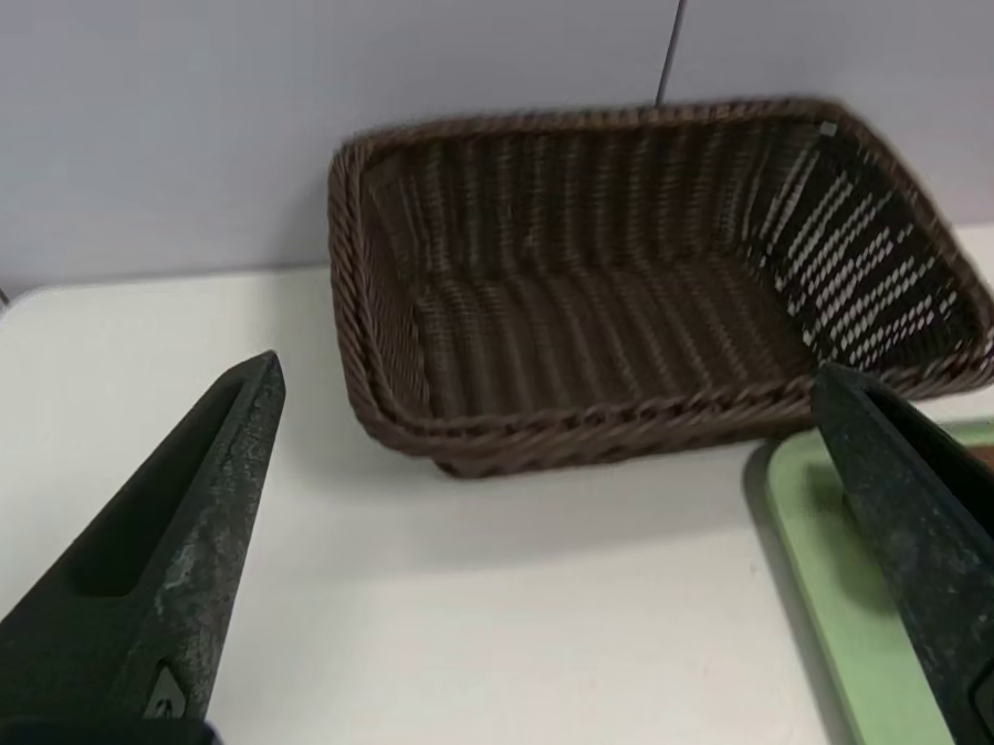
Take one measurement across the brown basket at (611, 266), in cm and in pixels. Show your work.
True size ~ 29.5 cm
Opposite edges: (335, 313), (952, 240)
Size in pixels = sqrt((952 - 335)**2 + (313 - 240)**2) = 621 px
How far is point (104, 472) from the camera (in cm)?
37.4
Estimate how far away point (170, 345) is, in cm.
42.3
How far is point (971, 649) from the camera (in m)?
0.082
